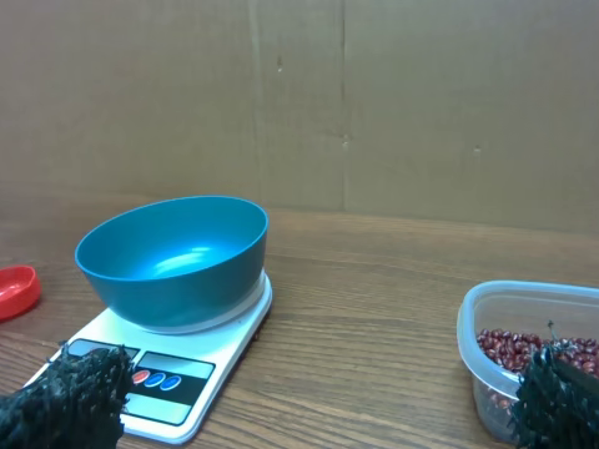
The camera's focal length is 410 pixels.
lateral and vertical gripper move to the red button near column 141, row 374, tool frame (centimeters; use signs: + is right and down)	[-15, 17]
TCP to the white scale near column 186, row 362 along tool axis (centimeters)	18
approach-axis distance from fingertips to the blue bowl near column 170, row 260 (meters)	0.31
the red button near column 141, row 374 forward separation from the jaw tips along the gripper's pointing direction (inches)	7
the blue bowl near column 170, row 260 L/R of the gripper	left
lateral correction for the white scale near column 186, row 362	left
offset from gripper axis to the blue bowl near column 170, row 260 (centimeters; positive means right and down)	[-17, 15]
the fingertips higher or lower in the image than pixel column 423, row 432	higher
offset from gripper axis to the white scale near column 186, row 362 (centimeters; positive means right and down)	[-12, 17]
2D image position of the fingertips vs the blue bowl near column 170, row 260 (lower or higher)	lower
